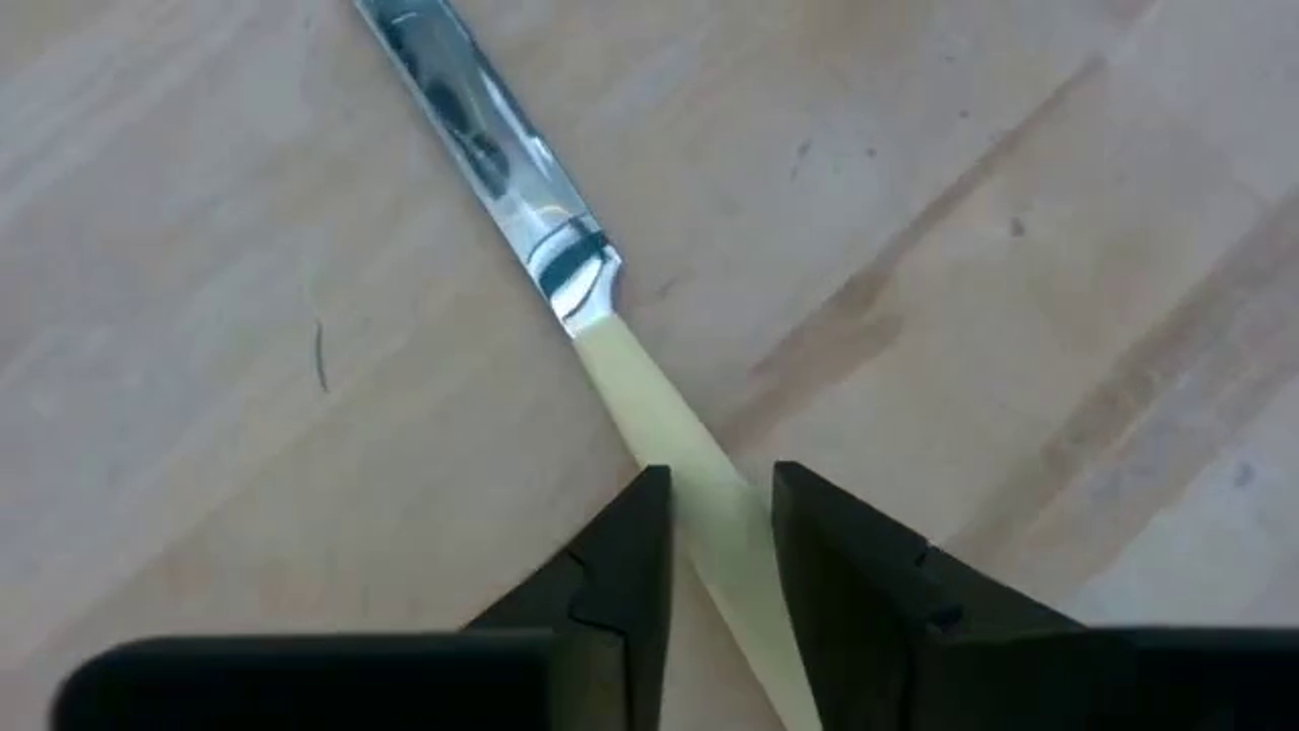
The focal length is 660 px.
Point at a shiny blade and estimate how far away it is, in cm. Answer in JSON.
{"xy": [477, 122], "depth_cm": 11.7}
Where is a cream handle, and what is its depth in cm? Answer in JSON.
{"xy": [648, 396], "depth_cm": 11.1}
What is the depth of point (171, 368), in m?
0.115
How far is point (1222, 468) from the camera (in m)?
0.110
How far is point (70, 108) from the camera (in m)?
0.120
